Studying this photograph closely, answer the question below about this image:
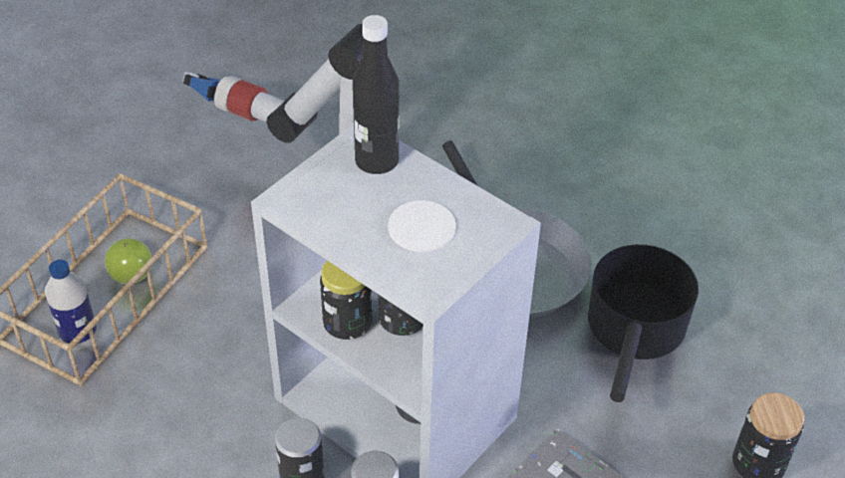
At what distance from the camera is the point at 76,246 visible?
218.5 centimetres

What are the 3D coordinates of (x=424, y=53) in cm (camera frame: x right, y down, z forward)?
(0.5, -37.9, 255.9)

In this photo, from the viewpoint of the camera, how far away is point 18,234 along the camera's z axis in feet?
7.226

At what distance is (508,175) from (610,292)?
0.325 meters

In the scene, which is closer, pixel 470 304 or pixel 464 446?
pixel 470 304

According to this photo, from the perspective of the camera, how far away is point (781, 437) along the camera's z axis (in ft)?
5.865

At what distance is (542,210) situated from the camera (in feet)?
7.420

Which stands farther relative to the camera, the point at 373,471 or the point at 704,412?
the point at 704,412

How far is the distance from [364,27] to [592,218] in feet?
2.756

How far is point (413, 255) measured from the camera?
158.9cm

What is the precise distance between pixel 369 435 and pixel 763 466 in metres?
0.587

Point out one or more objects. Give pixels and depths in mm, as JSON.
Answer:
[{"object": "jar", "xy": [768, 436], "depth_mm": 1794}, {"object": "can", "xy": [299, 449], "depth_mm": 1767}]

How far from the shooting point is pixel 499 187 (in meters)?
2.300

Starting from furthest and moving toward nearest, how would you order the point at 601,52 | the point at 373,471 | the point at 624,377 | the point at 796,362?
the point at 601,52
the point at 796,362
the point at 624,377
the point at 373,471

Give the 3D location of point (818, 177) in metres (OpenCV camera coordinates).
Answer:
(0.736, -0.114, 2.330)

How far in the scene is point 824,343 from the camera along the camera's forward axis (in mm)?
2066

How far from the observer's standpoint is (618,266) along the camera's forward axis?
2.106m

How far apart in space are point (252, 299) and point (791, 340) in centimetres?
89.9
